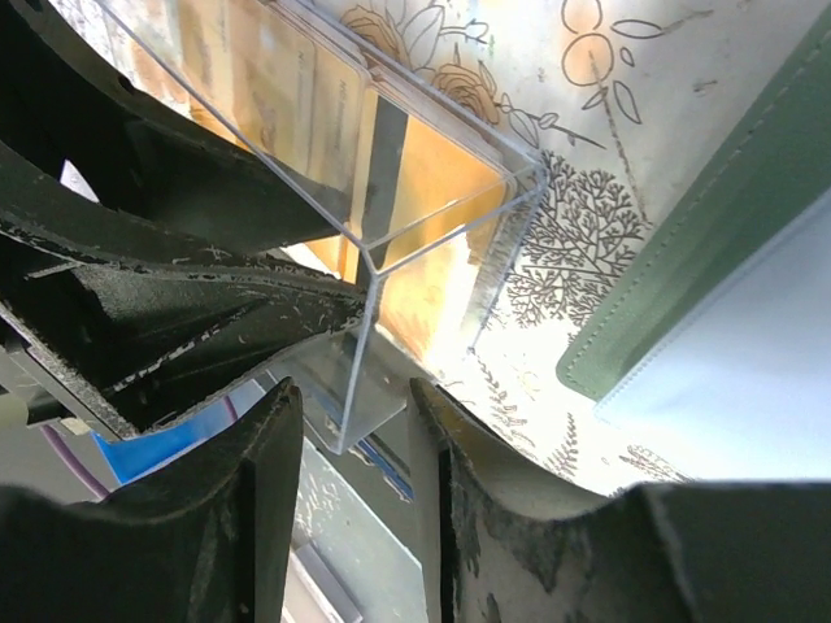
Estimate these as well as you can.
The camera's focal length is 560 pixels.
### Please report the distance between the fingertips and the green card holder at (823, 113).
About 10.8 cm.

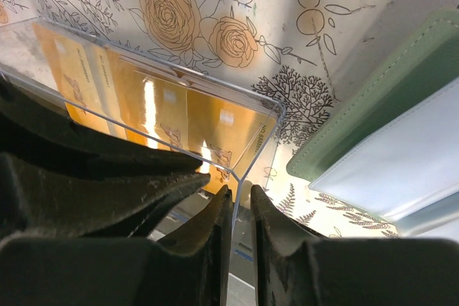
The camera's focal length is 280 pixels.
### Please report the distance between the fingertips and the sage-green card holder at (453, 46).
About 10.8 cm.

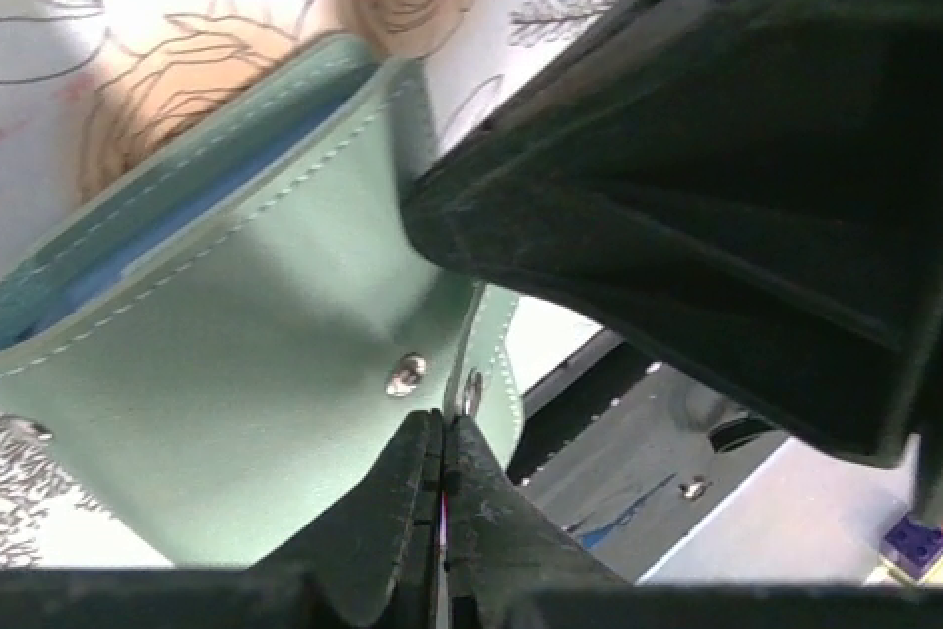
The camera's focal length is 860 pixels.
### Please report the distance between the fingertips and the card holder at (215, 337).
About 4.4 cm.

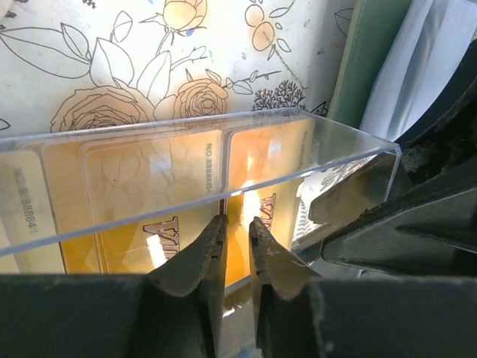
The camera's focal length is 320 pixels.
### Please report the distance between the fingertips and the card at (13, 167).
About 8.9 cm.

